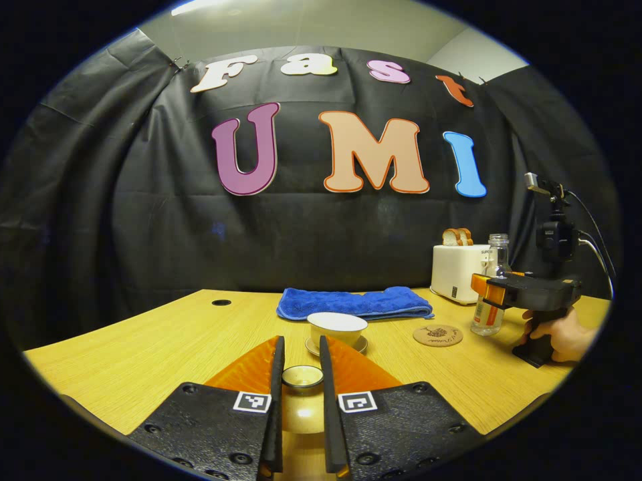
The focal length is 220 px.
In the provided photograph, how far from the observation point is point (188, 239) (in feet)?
1.972

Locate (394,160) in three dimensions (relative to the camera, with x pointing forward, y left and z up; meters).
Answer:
(0.592, -0.232, 0.279)

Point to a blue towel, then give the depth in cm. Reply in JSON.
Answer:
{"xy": [353, 302], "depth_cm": 44.3}

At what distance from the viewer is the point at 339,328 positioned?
259mm

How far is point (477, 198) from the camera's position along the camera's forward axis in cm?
61.0

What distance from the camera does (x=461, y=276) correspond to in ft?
1.418

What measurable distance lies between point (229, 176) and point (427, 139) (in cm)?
68.0

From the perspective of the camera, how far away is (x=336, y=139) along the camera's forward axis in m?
0.572

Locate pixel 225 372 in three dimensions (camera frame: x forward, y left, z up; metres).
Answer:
(0.083, 0.048, -0.079)

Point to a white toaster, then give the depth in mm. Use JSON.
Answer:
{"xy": [458, 272], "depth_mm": 446}

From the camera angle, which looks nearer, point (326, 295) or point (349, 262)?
point (326, 295)

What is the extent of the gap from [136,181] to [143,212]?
12.8 cm

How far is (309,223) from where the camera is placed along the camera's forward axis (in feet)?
2.020

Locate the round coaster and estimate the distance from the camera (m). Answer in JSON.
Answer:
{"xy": [438, 335], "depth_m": 0.292}

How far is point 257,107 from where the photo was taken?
19.14 inches

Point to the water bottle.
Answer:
[487,319]

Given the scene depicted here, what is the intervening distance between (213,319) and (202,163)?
0.569 m

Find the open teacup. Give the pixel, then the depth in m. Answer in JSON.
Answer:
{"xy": [337, 328], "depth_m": 0.258}

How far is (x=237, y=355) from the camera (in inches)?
9.87

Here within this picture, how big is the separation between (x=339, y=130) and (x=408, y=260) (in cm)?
49.8

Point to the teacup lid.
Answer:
(303, 378)

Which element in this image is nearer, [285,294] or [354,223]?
[285,294]

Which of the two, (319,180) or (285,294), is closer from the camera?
(285,294)
